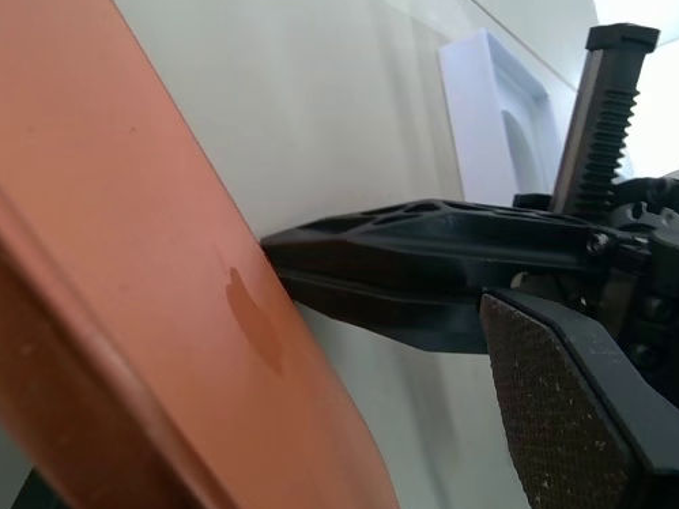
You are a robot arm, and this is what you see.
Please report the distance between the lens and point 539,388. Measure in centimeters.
8.1
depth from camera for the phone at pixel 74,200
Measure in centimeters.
6.2
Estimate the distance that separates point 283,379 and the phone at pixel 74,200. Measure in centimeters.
4.9
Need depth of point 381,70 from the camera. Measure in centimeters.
19.5
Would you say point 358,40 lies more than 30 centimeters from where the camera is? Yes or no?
No.
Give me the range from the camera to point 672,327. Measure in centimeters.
11.0
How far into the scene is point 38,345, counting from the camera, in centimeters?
5.1
